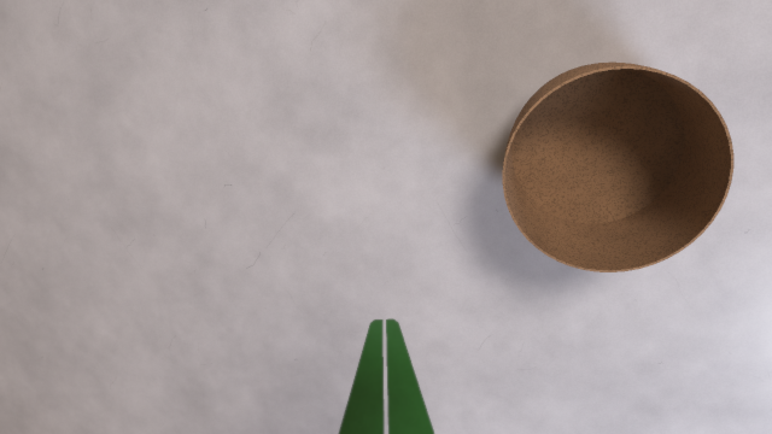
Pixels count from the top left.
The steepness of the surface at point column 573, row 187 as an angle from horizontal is 0 degrees.
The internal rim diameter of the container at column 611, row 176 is 0.092 m.
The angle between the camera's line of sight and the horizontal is 65 degrees.
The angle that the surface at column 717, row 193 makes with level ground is 89 degrees.
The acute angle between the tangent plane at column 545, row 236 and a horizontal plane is 88 degrees.
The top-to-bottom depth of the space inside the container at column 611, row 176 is 0.056 m.
